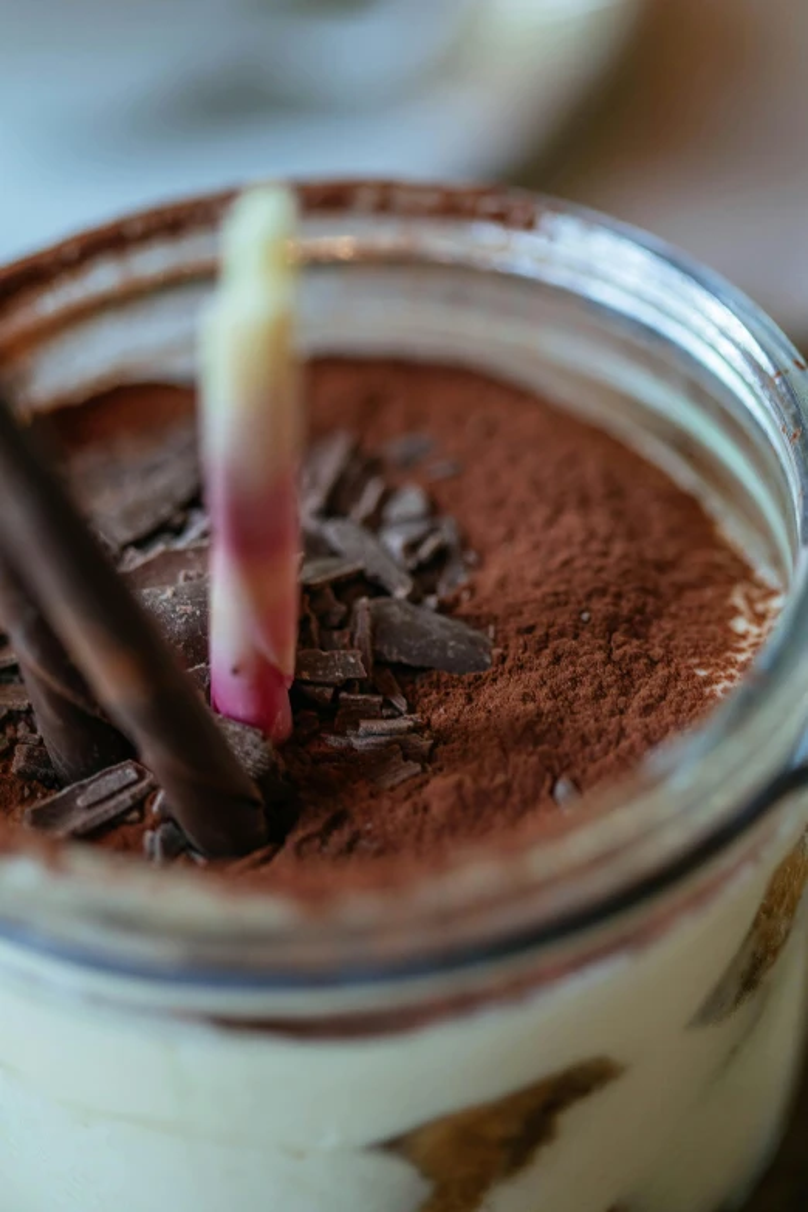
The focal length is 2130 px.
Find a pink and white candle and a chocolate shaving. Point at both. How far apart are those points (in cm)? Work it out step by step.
Pink and white candle: pixel (256, 460), depth ≈ 15.3 cm
Chocolate shaving: pixel (136, 483), depth ≈ 21.0 cm
Offset across the image ≈ 1.6 cm
Depth offset = 21.0 − 15.3 = 5.7 cm
Total distance = √(offset across the image² + depth offset²) = √(1.6² + 5.7²) = 5.9 cm
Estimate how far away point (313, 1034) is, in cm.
14.8
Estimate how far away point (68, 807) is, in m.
0.167
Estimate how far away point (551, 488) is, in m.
0.209
